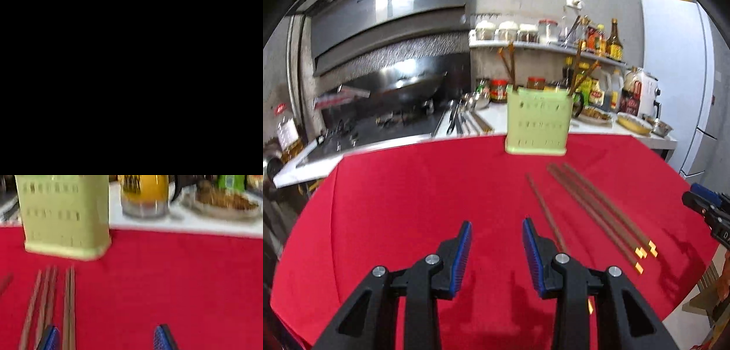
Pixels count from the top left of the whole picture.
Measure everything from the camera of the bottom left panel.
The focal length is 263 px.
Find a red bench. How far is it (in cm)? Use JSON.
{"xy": [209, 316], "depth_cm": 28.0}
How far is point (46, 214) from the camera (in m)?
0.388
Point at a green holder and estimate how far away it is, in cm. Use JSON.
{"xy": [64, 212], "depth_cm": 37.6}
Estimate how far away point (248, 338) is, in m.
0.245
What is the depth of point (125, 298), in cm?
31.3
